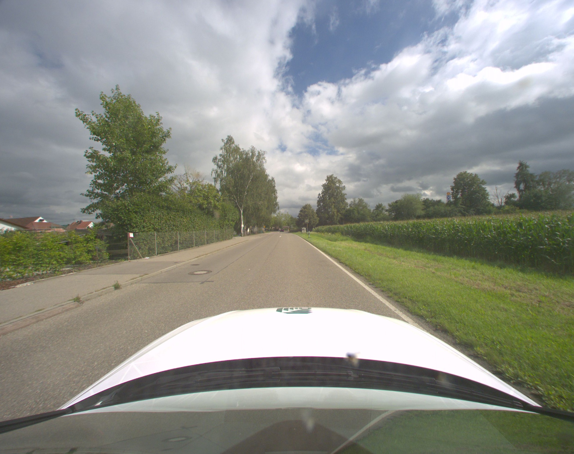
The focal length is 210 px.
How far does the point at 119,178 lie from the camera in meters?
13.2

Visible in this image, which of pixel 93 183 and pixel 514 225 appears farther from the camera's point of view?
pixel 93 183

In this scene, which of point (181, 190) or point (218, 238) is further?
point (218, 238)

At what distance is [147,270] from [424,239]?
50.1 ft

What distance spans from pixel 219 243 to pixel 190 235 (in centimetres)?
380

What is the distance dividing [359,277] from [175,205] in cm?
1236

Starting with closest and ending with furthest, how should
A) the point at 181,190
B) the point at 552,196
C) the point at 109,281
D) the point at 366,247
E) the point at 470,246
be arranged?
the point at 109,281 < the point at 470,246 < the point at 366,247 < the point at 181,190 < the point at 552,196

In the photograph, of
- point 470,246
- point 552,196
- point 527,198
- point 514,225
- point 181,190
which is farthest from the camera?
point 527,198

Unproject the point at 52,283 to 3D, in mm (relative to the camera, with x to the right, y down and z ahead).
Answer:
(-6390, 1518, 5754)

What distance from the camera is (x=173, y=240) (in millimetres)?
13848

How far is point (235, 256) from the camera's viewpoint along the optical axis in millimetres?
11325

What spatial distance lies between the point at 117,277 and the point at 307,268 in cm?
588

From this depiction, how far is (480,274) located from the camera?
6181 millimetres

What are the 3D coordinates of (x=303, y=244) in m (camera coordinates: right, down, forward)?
(1.07, 1.62, 18.99)

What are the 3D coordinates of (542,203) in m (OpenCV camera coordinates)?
(82.25, -7.26, 70.14)

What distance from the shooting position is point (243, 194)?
121 ft

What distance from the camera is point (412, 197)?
75.8m

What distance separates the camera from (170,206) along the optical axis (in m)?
13.2

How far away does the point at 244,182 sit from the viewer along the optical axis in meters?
37.0

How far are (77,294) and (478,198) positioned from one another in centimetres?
10179

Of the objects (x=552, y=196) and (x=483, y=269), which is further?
(x=552, y=196)

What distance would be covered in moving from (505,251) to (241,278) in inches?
417

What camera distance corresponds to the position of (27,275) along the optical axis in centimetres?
677
